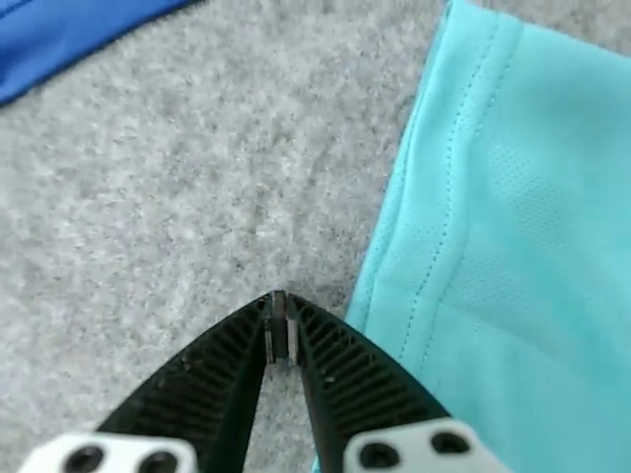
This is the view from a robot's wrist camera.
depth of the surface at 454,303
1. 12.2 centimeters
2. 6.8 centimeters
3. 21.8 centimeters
1. 12.2 centimeters

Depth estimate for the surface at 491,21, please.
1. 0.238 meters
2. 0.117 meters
2. 0.117 meters

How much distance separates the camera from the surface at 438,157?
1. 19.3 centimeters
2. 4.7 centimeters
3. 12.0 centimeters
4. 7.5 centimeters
3. 12.0 centimeters

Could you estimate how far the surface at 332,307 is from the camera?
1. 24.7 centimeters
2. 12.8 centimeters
2. 12.8 centimeters

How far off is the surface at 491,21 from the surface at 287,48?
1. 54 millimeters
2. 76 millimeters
1. 54 millimeters

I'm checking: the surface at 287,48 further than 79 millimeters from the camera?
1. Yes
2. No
1. Yes

